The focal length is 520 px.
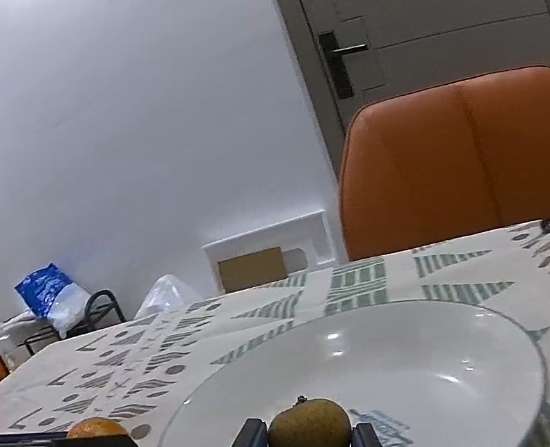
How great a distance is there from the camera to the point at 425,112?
779mm

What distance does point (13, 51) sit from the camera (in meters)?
1.896

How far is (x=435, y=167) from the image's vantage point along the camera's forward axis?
2.473 ft

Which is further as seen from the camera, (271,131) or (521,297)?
(271,131)

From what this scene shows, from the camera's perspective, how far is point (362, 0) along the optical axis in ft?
5.217

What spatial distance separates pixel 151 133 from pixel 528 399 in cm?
180.7

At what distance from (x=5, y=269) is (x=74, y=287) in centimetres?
44.9

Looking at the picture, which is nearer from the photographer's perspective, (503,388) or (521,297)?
(503,388)

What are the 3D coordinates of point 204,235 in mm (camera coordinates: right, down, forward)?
(-263, 41, 1922)

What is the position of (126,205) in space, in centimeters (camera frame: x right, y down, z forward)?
(-57.2, -8.1, 196.0)

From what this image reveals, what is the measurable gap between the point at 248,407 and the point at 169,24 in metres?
1.699

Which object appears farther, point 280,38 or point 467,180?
point 280,38

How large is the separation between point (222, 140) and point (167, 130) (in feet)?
0.698

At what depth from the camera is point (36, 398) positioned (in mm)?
503

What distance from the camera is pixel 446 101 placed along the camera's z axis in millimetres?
787

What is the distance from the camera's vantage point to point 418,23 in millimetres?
1569

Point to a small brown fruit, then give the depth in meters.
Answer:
(309, 439), 0.122 meters

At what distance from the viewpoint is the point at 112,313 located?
2051mm
